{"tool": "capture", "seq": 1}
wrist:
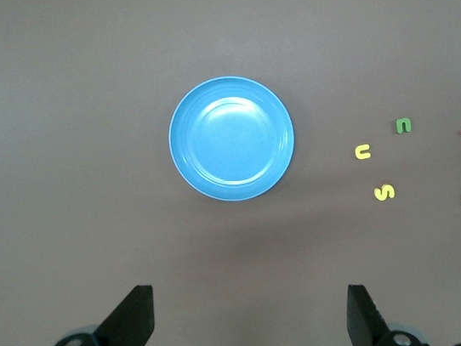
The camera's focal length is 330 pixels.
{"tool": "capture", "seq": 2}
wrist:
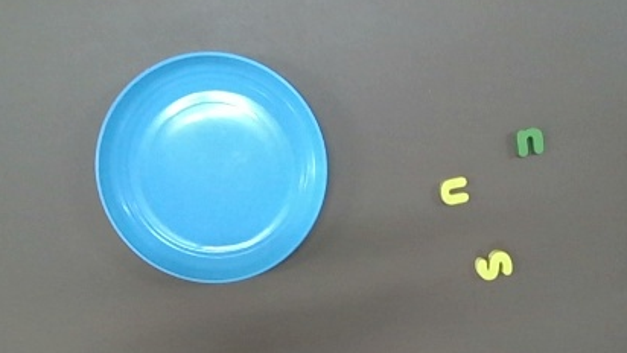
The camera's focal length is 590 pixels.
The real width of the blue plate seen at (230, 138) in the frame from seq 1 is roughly 7.9 inches.
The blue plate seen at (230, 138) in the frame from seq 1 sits 21.2 inches from the camera.
